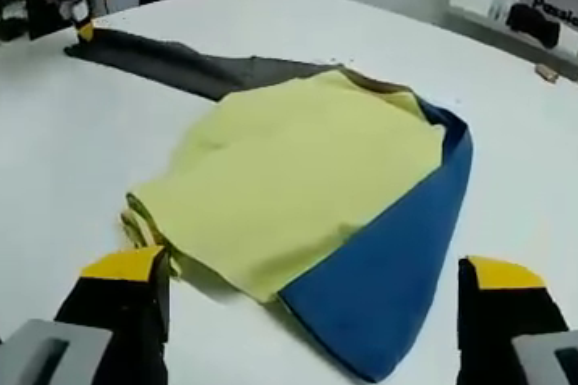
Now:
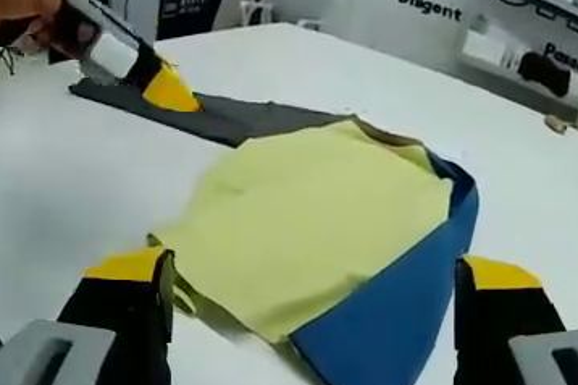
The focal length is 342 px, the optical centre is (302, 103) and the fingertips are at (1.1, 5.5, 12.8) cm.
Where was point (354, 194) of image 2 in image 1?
[342, 143]
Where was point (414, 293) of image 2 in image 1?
[408, 241]
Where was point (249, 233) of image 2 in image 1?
[233, 187]
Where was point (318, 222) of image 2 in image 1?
[306, 172]
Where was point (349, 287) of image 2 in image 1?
[340, 238]
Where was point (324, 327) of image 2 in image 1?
[316, 281]
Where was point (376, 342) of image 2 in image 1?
[372, 295]
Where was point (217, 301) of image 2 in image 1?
[203, 262]
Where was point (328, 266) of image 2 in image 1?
[317, 217]
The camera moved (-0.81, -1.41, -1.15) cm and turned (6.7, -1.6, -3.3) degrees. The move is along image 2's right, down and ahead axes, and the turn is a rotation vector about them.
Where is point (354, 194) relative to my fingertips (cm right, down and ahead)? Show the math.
Same point in image 1: (342, 143)
Lens distortion: small
Without the rotation = (342, 143) rotated by (-6.7, 1.6, 3.3) degrees = (349, 187)
Disparity in y = 187 - 194 = -7 px, too small to triangulate
Depth by eye: about 36.7 cm
Right of the camera: about 5.7 cm
Down from the camera: about 10.1 cm
From the fingertips = (right, down, depth) - fingertips = (5.7, 10.1, 36.7) - (1.1, 5.5, 12.8) = (4.6, 4.6, 23.9) cm
Would the fingertips close on that exact spot? no
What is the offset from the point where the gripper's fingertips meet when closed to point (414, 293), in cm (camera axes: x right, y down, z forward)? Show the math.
Same point in image 1: (408, 241)
Lens distortion: too large to triangulate
Depth by eye: about 23.4 cm
Right of the camera: about 9.0 cm
Down from the camera: about 15.3 cm
From the fingertips = (right, down, depth) - fingertips = (9.0, 15.3, 23.4) - (1.1, 5.5, 12.8) = (7.9, 9.8, 10.6) cm
Would the fingertips close on that exact spot? no
